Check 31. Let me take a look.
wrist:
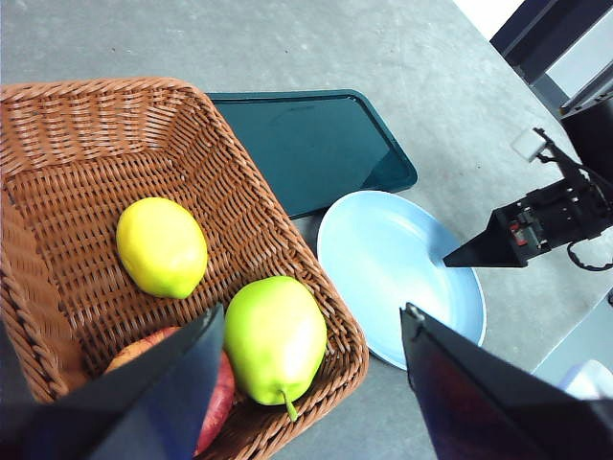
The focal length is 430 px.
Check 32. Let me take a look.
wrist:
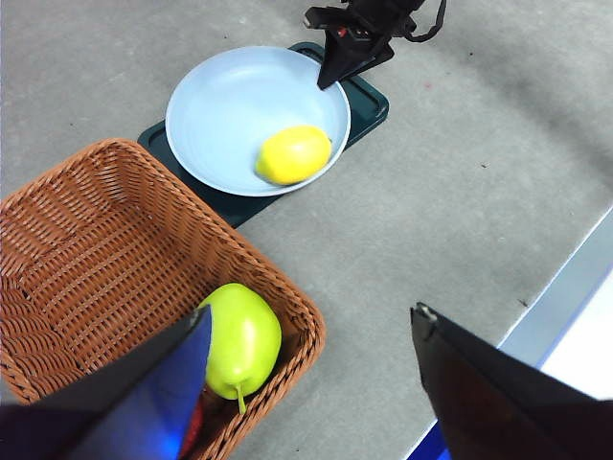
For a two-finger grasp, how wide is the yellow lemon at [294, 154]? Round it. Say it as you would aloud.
two inches
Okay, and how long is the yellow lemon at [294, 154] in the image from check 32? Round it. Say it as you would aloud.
three inches
